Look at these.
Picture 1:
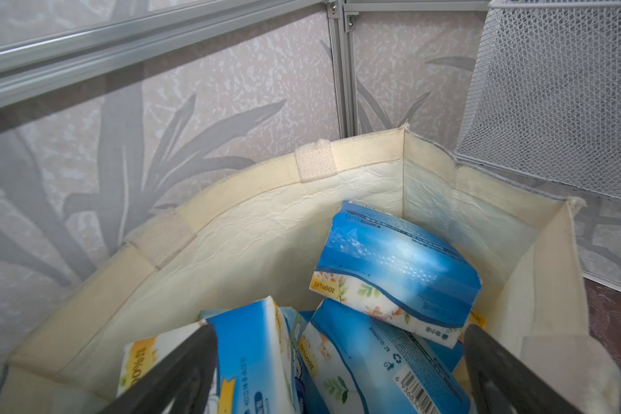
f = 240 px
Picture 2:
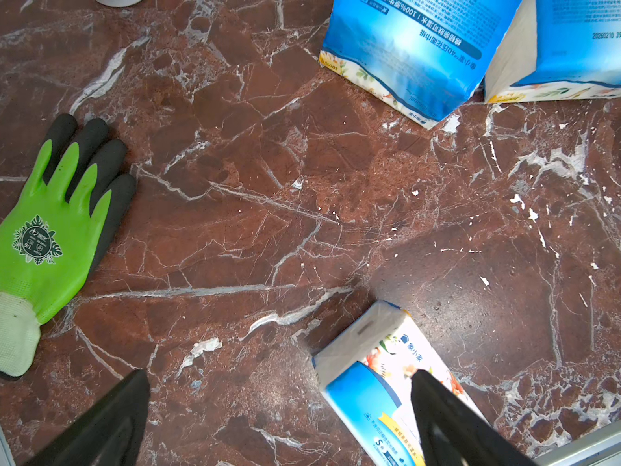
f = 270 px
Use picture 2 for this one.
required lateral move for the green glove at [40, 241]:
left
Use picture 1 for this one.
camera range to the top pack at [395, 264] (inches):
8
